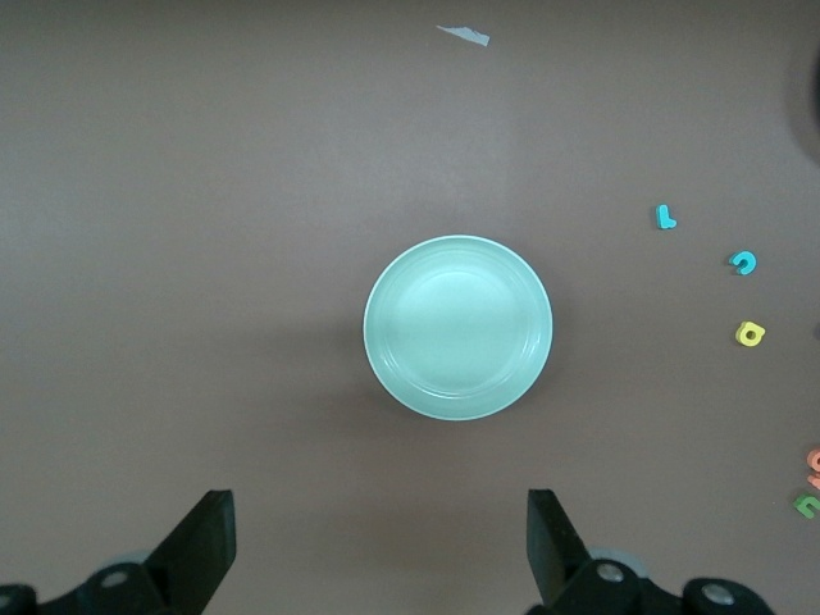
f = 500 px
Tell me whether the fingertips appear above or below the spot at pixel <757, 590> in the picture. above
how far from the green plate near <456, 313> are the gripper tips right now approx 38.5cm
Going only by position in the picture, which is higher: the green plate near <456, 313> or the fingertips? the green plate near <456, 313>
